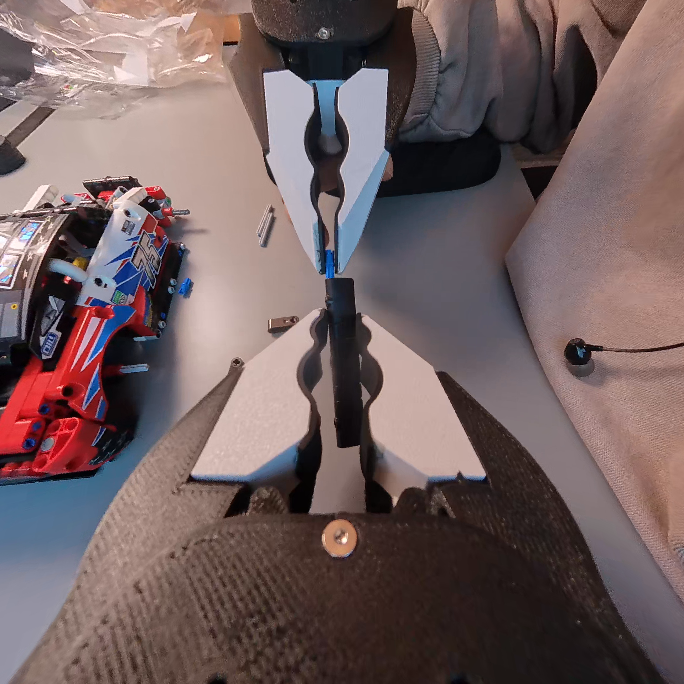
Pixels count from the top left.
How far is point 285,45 from where the picture was taken, in inches? -> 5.7
If I'm looking through this camera, how far away is point 159,22, in inches? -> 15.6
How much distance lies between point 285,45 and point 673,426, point to point, in inches? -> 9.9
When you look at this picture and think about how far things are from the camera, which would you say is nearer, point 273,426 or point 673,426? -> point 273,426
